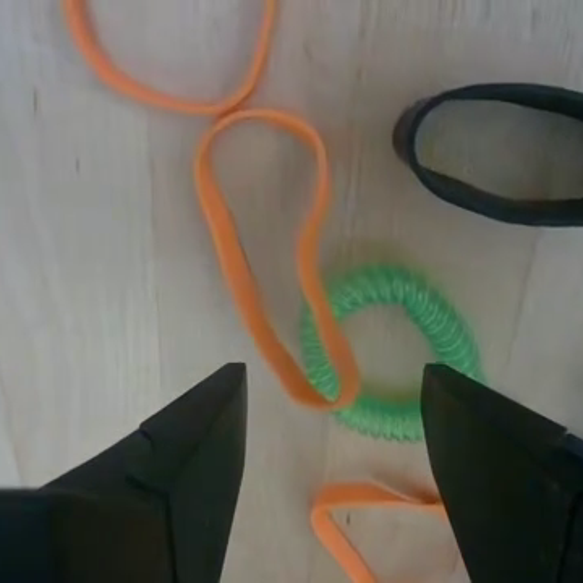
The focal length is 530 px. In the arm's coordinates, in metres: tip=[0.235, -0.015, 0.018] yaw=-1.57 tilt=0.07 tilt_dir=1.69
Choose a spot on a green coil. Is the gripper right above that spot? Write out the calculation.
Green coil: pixel (379, 415)
Where the gripper would land: (331, 337)
Offset right in the picture ≈ 0.014 m
Offset up in the picture ≈ -0.024 m
Picture right, in the arm's axes = (cos(yaw), sin(yaw)) = (cos(-1.57), sin(-1.57)) = (0.001, -1.000)
Picture up, in the arm's axes = (-sin(yaw), cos(yaw)) = (1.000, 0.001)
Move = offset right × picture right + offset up × picture up = 0.014 × (0.001, -1.000) + (-0.024) × (1.000, 0.001) = (-0.024, -0.014) m
Target = tip + move = (0.235, -0.015) + (-0.024, -0.014) = (0.211, -0.029) m
Distance to move = √((-0.024)² + (-0.014)²) = 0.028 m
Lined up (within 0.02 m)? 0.028 ≥ 0.02, so no
